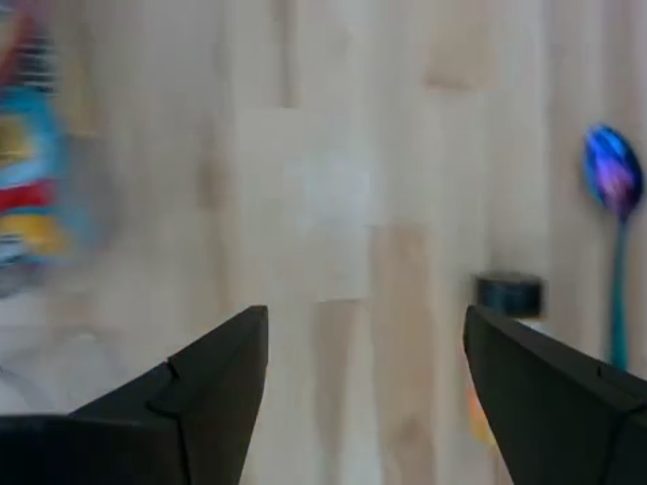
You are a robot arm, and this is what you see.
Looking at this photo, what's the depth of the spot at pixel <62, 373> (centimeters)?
About 28 cm
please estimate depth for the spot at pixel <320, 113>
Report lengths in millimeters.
About 291 mm
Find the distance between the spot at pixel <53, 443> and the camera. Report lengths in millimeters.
About 35 mm
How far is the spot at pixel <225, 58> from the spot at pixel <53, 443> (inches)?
About 11 in
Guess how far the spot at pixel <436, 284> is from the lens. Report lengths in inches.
About 12 in
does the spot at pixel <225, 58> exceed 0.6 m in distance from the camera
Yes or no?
No
